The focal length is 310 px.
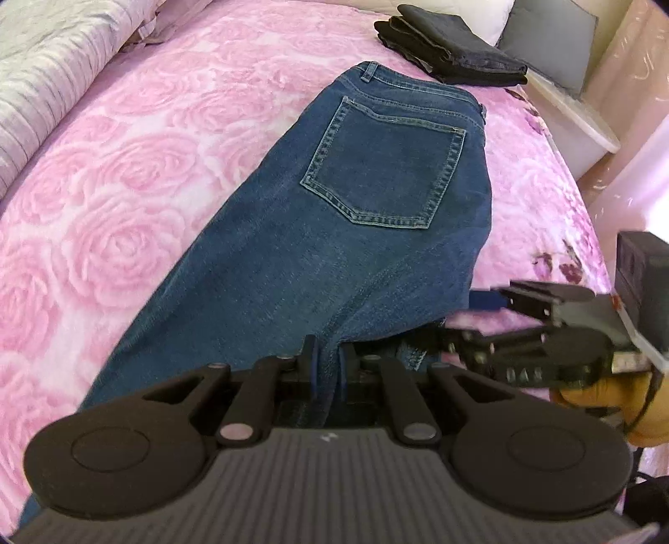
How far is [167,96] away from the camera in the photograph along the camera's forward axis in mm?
324

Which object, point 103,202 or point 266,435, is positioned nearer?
point 266,435

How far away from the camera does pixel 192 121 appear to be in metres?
0.31

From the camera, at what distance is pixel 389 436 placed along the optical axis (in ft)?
0.20

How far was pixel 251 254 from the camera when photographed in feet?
0.81

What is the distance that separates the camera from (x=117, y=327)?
0.21m

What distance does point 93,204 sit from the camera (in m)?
0.24

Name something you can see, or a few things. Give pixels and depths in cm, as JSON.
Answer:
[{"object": "jeans", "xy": [335, 234], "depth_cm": 26.8}, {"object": "pink bed", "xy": [126, 168], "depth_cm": 26.9}]

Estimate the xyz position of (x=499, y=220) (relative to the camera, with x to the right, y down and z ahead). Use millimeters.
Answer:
(192, -69, 329)

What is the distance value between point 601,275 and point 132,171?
612 mm

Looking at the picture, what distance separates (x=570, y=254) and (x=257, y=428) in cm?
43.1

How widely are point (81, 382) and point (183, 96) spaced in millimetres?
364

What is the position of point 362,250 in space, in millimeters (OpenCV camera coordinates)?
(22, -24, 264)

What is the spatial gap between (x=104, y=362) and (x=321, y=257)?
0.676 ft

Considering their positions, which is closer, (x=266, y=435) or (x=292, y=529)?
(x=292, y=529)

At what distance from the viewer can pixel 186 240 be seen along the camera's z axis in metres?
0.26

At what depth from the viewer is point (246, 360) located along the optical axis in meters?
0.21

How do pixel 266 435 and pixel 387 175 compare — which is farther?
pixel 387 175
